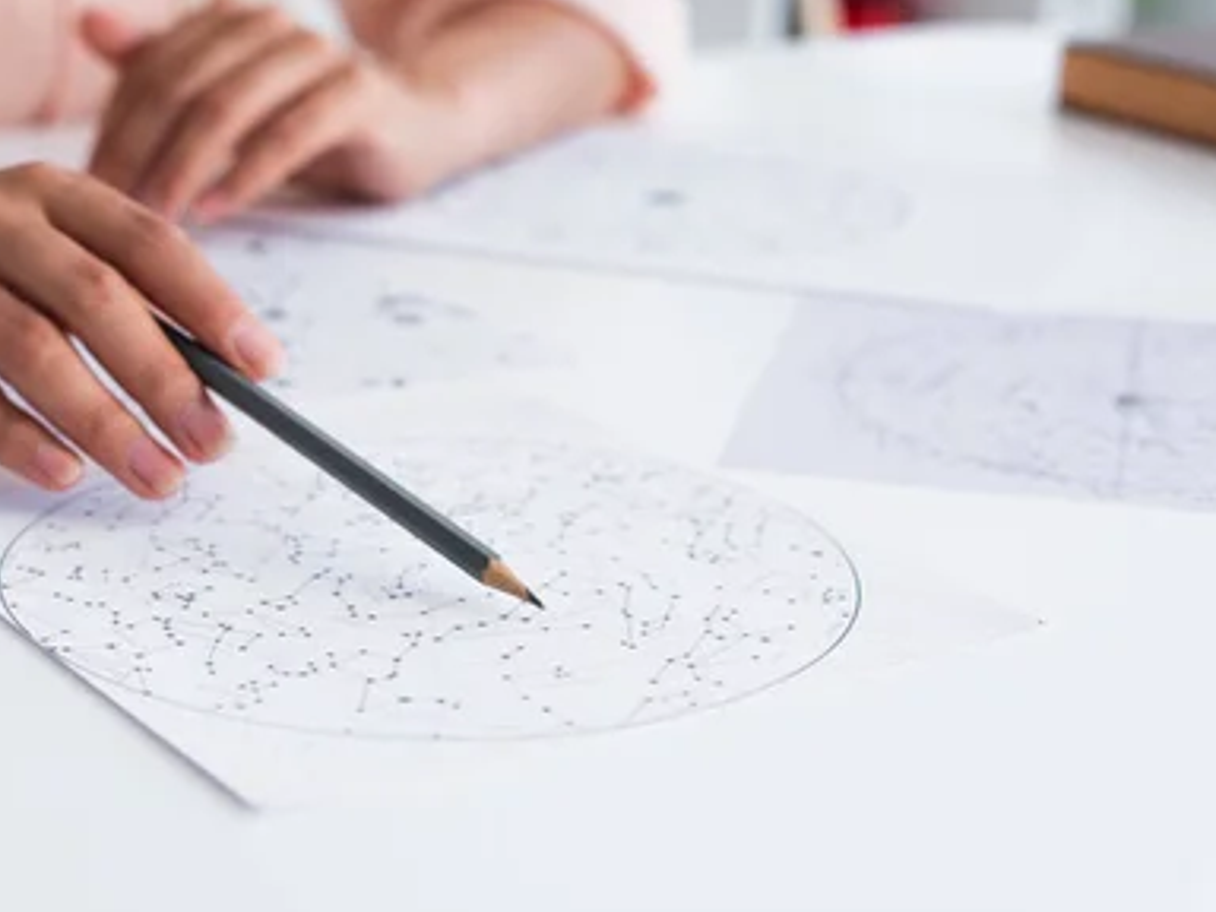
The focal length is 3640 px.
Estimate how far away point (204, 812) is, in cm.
85.7
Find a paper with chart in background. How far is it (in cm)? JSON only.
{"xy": [403, 628], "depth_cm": 95.1}
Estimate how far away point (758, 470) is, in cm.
106.9
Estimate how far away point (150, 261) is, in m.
1.078
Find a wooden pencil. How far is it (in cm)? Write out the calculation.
Position in the image: (349, 470)
Edge pixels: (159, 324), (539, 606)
Apparent span = sqrt((539 - 159)**2 + (606 - 324)**2) = 473 px
True span ~ 13.0 cm
Depth = focal length * true span / apparent span = 3640 * 13.0 / 473 = 100.0 cm
